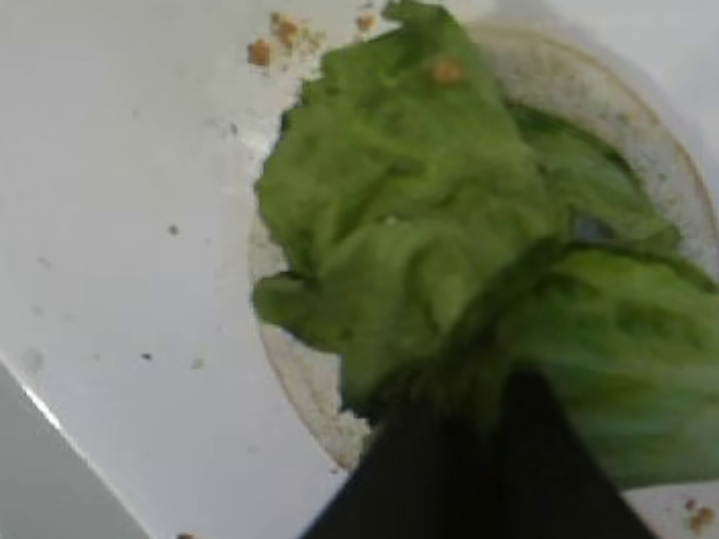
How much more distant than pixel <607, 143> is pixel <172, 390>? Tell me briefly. Around 0.05 meters deeper.
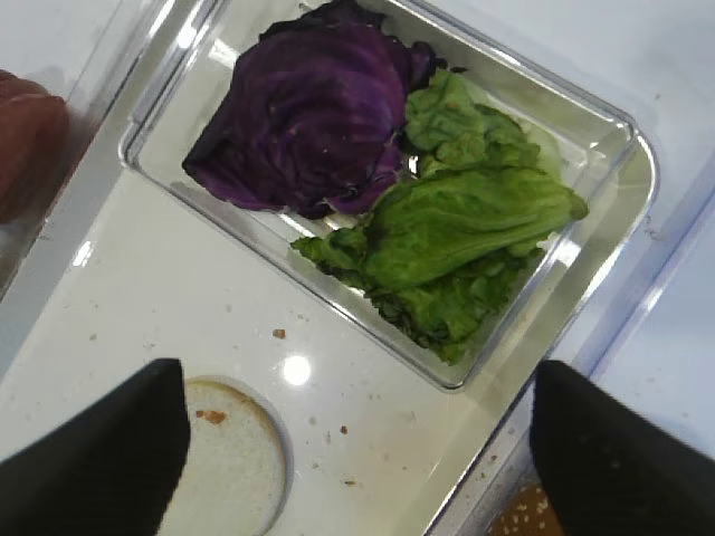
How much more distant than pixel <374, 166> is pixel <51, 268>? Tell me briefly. Around 0.07 meters deeper.
